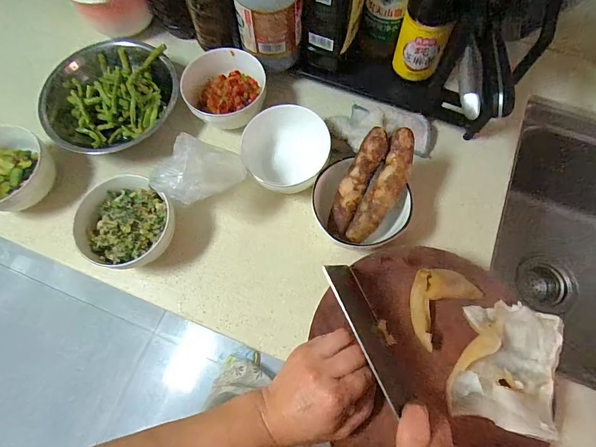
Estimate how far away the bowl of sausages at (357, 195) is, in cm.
41.1
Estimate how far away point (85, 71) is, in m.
0.456
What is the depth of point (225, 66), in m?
0.458
